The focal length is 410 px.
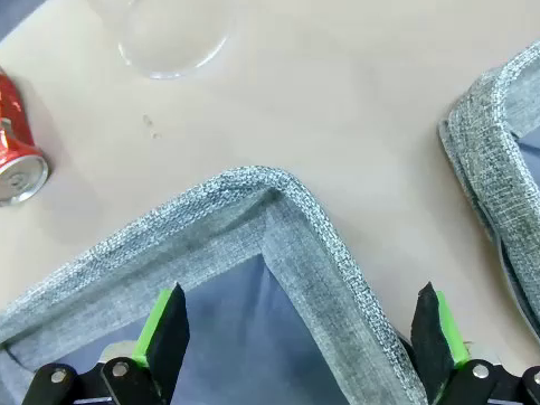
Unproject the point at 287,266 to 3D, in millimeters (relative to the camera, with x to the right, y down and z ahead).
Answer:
(10, 36, 224)

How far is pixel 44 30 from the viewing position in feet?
0.954

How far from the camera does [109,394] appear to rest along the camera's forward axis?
0.087 meters

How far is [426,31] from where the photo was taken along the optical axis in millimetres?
236

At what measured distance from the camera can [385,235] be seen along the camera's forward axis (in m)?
0.229

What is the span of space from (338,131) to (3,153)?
220mm

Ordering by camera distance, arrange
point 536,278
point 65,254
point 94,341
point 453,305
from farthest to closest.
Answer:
1. point 65,254
2. point 94,341
3. point 453,305
4. point 536,278

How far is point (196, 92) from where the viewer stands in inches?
10.18

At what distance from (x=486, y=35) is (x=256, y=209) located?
0.191m

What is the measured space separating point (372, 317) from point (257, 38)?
193 millimetres

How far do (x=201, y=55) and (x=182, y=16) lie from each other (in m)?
0.038

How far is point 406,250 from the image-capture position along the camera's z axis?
22.6 centimetres

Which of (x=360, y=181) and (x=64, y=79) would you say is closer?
(x=360, y=181)

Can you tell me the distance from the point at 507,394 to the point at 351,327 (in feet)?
0.424

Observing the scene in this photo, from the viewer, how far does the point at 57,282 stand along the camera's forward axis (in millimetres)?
166

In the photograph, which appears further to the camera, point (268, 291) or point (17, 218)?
point (17, 218)

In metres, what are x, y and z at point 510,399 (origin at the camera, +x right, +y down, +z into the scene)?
(0.061, 0.051, 0.082)

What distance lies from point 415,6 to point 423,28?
0.018 m

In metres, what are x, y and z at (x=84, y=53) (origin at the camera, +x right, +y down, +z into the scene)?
(-0.145, -0.116, 0.279)

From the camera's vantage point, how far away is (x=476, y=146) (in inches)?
6.84

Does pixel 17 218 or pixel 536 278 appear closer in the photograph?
pixel 536 278

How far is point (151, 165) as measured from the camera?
0.850 ft

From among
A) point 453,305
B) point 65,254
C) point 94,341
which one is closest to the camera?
point 453,305
